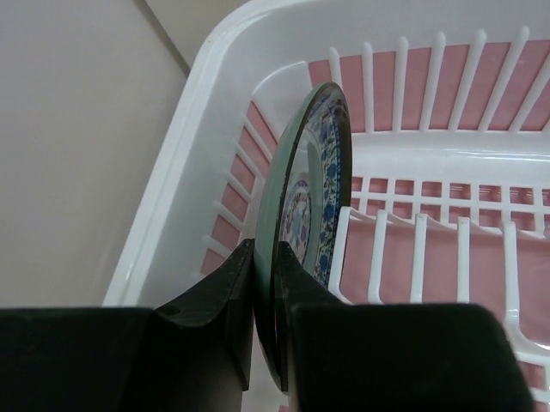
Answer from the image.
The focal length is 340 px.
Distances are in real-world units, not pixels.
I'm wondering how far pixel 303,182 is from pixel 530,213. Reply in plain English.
The estimated distance from pixel 303,182 to pixel 530,213 is 0.170 meters.

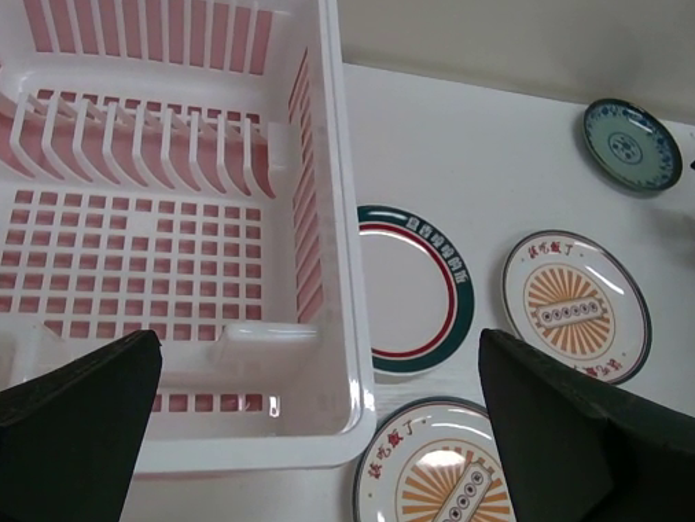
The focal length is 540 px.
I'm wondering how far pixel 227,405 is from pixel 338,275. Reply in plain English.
The estimated distance from pixel 227,405 to pixel 338,275 is 0.162 meters.

